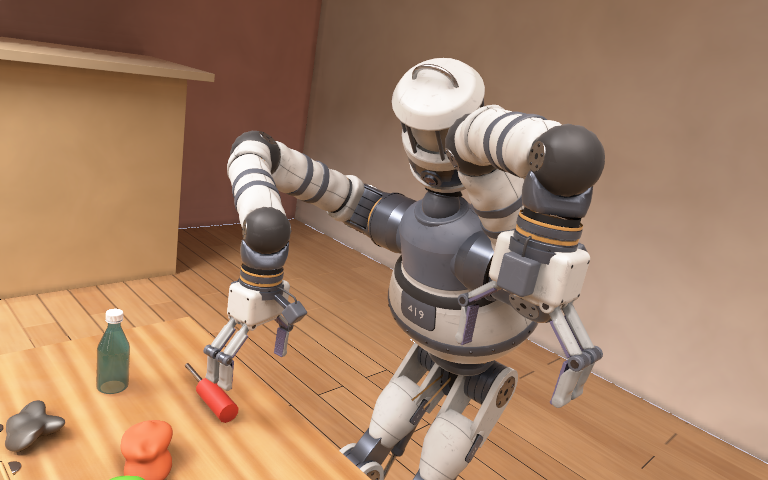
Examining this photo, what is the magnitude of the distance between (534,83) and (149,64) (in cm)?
188.9

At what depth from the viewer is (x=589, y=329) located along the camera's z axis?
2.810m

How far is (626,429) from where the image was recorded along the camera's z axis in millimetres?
2383

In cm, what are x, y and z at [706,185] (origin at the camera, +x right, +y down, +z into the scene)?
(135.7, -22.9, 237.8)

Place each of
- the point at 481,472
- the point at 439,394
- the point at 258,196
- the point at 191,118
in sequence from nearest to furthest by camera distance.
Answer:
the point at 258,196 → the point at 439,394 → the point at 481,472 → the point at 191,118

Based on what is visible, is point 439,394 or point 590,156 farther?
point 439,394

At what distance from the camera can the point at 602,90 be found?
2.648 m

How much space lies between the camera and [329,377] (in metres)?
2.378

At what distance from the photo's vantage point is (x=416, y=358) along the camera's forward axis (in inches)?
53.78

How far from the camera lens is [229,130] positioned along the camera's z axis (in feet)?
12.522

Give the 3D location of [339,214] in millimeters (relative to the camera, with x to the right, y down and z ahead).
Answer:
(-92, -53, 1172)

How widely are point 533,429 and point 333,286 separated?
57.31 inches

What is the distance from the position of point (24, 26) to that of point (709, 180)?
3.308m

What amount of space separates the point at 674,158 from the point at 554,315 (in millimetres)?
2240

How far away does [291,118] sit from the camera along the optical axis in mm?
4132

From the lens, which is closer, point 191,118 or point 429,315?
point 429,315

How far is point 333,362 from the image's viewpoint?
2498 mm

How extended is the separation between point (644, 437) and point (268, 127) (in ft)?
9.871

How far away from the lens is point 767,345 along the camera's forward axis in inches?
89.71

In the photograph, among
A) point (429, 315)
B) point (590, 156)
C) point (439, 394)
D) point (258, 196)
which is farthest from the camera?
point (439, 394)

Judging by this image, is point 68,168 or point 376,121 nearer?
point 68,168

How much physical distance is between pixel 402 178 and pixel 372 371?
1.492 meters

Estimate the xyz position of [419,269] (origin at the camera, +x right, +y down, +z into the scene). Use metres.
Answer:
(0.068, 0.056, 1.075)
